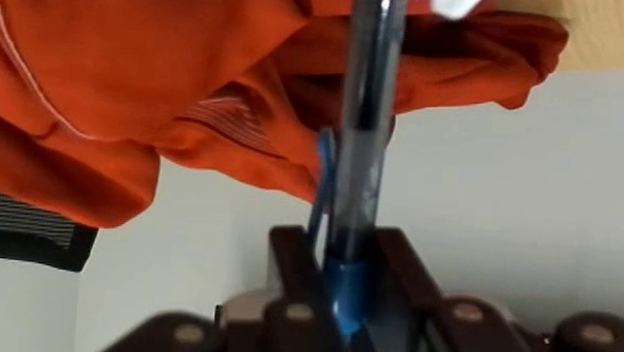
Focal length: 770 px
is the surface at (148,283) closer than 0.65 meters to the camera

no

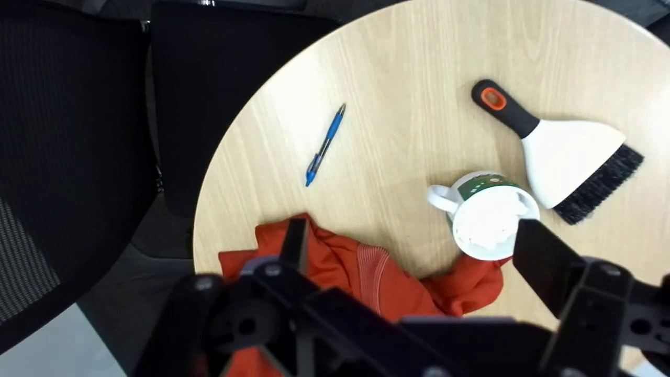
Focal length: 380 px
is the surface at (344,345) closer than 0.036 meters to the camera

no

